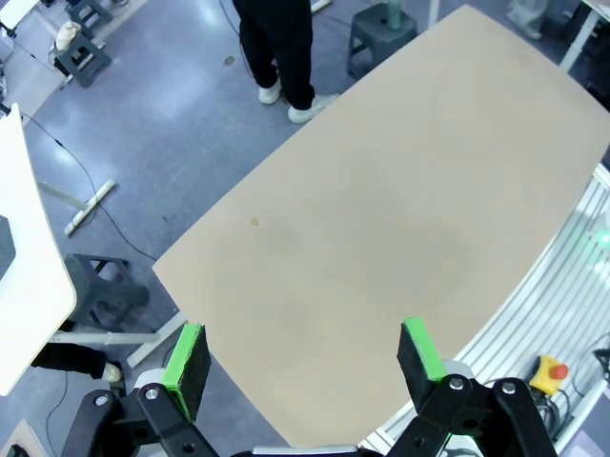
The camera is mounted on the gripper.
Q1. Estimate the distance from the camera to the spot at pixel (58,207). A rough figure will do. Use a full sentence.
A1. The camera sees the spot at pixel (58,207) at a depth of 202 cm.

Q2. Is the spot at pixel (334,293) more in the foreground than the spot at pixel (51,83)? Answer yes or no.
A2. Yes

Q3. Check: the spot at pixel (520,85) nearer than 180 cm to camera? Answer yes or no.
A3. Yes

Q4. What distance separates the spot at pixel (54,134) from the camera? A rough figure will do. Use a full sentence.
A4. Seen from the camera, the spot at pixel (54,134) lies at a depth of 226 cm.

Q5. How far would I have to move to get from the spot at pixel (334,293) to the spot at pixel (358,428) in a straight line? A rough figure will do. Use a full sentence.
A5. The segment joining the spot at pixel (334,293) and the spot at pixel (358,428) has a length of 28 cm.

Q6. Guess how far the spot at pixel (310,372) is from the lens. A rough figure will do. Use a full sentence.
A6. The range from the camera to the spot at pixel (310,372) is 65 cm.

